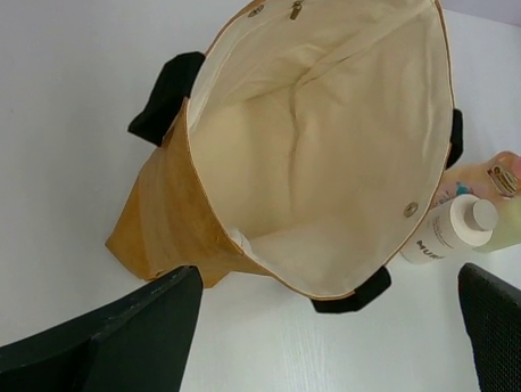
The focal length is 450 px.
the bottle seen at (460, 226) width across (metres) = 0.06
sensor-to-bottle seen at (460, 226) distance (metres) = 0.55
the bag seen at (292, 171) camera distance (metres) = 0.62
